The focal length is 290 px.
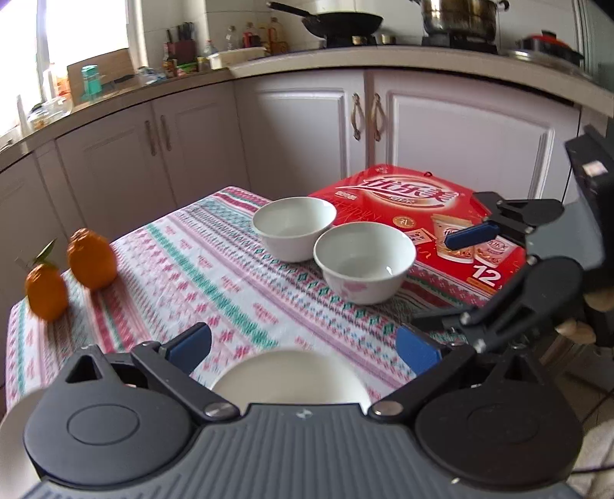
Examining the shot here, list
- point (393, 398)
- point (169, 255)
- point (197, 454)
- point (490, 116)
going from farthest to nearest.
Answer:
point (490, 116), point (169, 255), point (393, 398), point (197, 454)

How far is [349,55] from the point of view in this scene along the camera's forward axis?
0.622 m

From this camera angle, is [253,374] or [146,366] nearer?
[146,366]

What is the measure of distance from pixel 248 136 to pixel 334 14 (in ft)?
2.109

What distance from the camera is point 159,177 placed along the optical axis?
972mm

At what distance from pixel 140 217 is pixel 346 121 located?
0.826m

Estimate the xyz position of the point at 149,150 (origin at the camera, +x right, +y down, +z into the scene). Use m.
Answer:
(-0.574, -0.398, 0.897)

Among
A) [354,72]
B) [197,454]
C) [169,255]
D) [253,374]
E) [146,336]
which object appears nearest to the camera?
[197,454]

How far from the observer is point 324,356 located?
7.66 inches

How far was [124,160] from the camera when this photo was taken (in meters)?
0.837

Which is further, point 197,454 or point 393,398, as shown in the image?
point 393,398

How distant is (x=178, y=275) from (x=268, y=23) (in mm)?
1527

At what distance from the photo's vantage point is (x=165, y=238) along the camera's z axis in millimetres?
457

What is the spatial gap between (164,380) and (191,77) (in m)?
1.130

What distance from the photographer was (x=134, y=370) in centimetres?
8.2

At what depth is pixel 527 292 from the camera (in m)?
0.130

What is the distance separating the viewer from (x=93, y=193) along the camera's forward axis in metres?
0.790

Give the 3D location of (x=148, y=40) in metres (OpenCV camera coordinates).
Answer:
(-0.815, -1.141, 1.001)

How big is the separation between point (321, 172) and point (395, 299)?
76.3 cm

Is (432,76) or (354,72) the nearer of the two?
(432,76)

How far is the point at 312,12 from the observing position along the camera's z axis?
2.553 ft

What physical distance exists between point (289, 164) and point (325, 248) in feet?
2.739

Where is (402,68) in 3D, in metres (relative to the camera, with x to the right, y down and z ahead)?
(0.257, -0.495, 0.594)
